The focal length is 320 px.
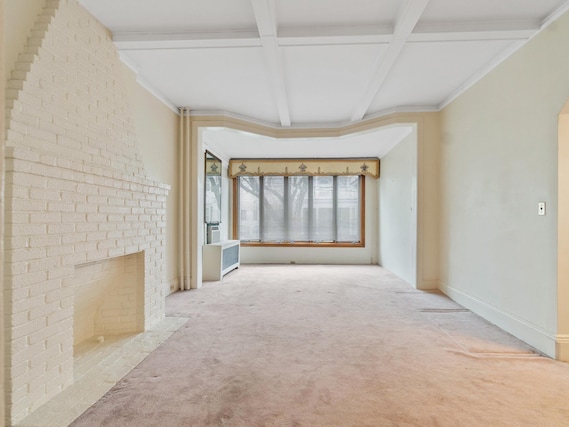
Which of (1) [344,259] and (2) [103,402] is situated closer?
(2) [103,402]

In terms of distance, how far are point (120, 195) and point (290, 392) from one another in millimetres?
1944

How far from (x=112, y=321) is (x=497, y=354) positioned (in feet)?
10.6

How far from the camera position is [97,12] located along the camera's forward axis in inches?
99.3

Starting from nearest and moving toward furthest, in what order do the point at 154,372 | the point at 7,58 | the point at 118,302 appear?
the point at 7,58
the point at 154,372
the point at 118,302

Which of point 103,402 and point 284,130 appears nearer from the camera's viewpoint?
point 103,402

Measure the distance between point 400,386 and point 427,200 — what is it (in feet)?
10.1

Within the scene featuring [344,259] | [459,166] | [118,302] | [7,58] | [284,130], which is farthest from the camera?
[344,259]

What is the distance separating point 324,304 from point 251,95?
2772mm

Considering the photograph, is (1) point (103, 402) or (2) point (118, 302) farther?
(2) point (118, 302)

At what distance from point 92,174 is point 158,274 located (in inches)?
51.0

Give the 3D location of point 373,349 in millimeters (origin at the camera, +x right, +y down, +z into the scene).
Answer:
(715, 1090, 2552)

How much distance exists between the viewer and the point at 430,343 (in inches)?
105

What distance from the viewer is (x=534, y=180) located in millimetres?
2563

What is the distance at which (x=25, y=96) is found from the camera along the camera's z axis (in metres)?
1.87

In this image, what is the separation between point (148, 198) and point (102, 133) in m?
0.73

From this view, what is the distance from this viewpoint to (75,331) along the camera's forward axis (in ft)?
8.72

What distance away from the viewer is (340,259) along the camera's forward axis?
291 inches

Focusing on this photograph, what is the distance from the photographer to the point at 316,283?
16.9 feet

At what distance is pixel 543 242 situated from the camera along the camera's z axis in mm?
2456

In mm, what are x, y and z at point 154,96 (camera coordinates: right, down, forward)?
(-1590, -1435, 3998)

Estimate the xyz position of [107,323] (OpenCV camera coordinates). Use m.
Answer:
(-1.57, 0.98, 2.91)

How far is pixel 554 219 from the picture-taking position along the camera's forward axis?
2.34 metres
